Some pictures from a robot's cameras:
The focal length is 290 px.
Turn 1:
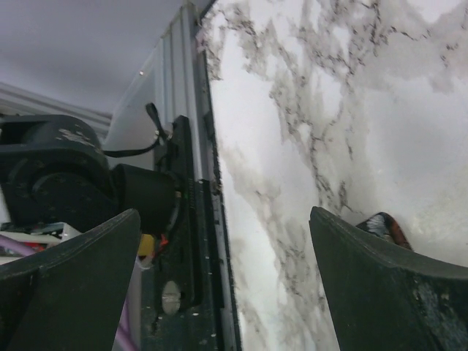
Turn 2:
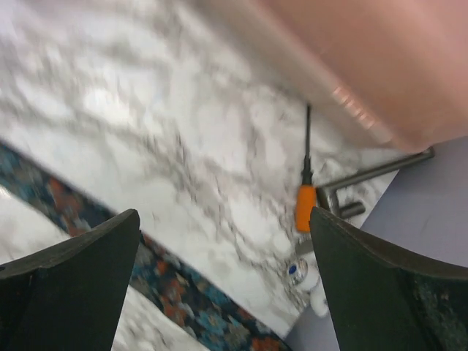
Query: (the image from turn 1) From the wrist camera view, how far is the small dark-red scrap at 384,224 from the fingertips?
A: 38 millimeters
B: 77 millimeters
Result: B
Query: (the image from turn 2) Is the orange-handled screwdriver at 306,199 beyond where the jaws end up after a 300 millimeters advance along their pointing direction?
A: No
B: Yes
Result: A
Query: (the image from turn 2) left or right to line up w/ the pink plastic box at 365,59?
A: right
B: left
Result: A
